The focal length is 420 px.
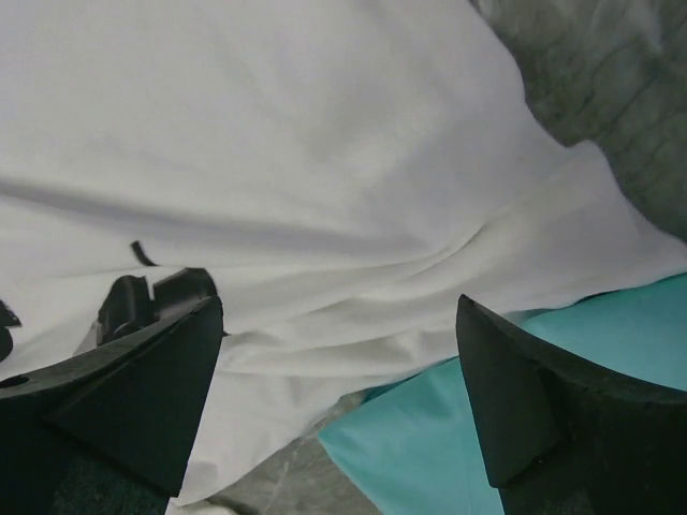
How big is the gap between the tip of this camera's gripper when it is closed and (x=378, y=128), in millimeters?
84

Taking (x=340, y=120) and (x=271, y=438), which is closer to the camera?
(x=340, y=120)

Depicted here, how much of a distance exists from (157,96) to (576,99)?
0.629ft

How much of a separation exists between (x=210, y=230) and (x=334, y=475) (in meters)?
0.19

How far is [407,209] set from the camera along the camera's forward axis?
19.6 centimetres

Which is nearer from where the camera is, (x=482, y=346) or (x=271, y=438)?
(x=482, y=346)

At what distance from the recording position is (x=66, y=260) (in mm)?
283

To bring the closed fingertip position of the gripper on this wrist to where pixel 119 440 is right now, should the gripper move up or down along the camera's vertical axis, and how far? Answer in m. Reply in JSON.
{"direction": "down", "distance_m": 0.019}

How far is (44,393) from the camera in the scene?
0.221 feet

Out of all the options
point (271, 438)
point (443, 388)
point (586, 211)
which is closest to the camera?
point (586, 211)

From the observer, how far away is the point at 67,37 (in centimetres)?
21.3

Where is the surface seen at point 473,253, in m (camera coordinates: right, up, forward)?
(0.056, 0.001, 0.195)

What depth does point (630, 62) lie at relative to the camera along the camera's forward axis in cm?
14.8

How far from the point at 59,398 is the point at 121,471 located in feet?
0.09

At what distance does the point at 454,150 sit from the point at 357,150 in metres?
0.04

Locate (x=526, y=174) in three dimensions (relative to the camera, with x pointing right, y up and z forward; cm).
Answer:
(7.2, 3.4, 17.4)

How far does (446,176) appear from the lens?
184 mm

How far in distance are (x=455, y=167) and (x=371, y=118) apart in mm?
42

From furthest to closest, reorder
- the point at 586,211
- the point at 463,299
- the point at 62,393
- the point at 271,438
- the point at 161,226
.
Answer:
the point at 271,438 > the point at 161,226 > the point at 586,211 > the point at 463,299 > the point at 62,393

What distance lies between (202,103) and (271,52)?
0.04 meters

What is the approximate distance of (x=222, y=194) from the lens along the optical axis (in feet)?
0.73

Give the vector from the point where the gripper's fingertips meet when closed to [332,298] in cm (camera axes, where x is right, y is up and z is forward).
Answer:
(-0.5, -0.5, 8.0)

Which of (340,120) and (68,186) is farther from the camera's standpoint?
(68,186)

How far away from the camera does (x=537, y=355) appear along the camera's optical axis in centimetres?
9.1

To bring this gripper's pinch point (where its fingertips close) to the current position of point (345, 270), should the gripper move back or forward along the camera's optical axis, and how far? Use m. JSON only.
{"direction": "forward", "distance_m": 0.070}

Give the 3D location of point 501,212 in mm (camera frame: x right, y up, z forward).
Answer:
(65, 18, 183)

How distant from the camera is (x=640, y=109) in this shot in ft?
0.50
